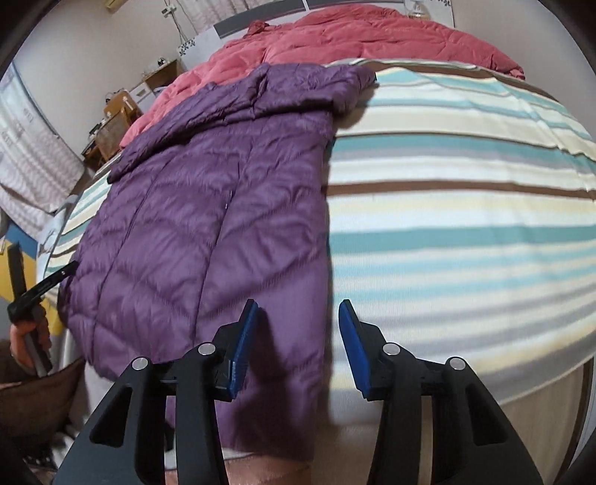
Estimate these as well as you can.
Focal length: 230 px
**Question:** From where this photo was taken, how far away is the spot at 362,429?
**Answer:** Approx. 4 in.

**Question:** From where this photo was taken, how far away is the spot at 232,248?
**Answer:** Approx. 6 in.

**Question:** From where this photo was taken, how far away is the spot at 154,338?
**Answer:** Approx. 5 in.

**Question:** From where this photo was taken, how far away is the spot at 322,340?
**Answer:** Approx. 5 in.

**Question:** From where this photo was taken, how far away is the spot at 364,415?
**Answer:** Approx. 4 in.

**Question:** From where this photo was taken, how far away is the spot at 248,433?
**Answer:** Approx. 4 in.

